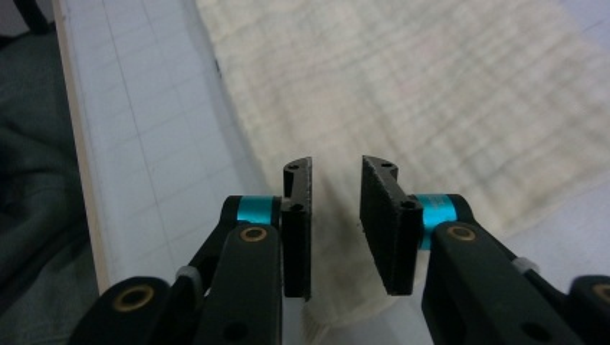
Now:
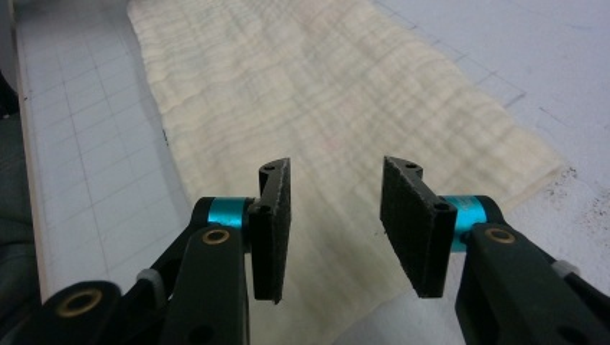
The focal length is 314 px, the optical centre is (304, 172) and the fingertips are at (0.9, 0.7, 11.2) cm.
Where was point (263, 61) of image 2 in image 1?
out of view
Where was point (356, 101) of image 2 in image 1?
[435, 43]
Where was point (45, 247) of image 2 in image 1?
[94, 180]
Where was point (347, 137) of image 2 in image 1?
[423, 83]
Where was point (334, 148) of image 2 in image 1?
[407, 94]
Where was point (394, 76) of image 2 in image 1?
[487, 16]
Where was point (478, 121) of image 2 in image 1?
[592, 73]
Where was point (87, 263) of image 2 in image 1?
[135, 193]
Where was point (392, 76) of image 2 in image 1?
[483, 16]
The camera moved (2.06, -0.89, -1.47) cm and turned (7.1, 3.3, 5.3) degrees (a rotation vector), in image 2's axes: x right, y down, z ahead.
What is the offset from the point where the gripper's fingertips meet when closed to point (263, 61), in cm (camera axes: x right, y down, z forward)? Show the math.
In image 1: out of view, so can't triangulate
Depth ≈ 20.1 cm
Right of the camera = (x - centre x) × depth / focal length = (263 - 304) × 20.1 / 314 = -2.6 cm
Down from the camera = (y - centre y) × depth / focal length = (61 - 172) × 20.1 / 314 = -7.1 cm
From the fingertips = (right, down, depth) - fingertips = (-2.6, -7.1, 20.1) - (0.9, 0.7, 11.2) = (-3.5, -7.8, 8.9) cm
If I closed now, would that point be between the fingertips? no
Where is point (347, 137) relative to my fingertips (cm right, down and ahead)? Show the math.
In image 1: (423, 83)
Lens distortion: small
With the camera's turn undone = (423, 83) rotated by (-7.1, -3.3, -5.3) degrees = (393, 116)
Shift in x = 393 - 347 = 46 px
Pixels from centre = 393 - 304 = 89 px
Depth = (focal length × move right - pixels from centre × move ahead) / shift = (314 × 2.06 - 89 × (-1.47)) / 46 = (646.84 - (-130.83)) / 46 = 777.67 / 46 = 16.9 cm
Right of the camera = (x - centre x) × depth / focal length = (347 - 304) × 16.9 / 314 = 2.3 cm
Down from the camera = (y - centre y) × depth / focal length = (137 - 172) × 16.9 / 314 = -1.9 cm
From the fingertips = (right, down, depth) - fingertips = (2.3, -1.9, 16.9) - (0.9, 0.7, 11.2) = (1.4, -2.6, 5.7) cm
If I closed now, would that point be between the fingertips? no
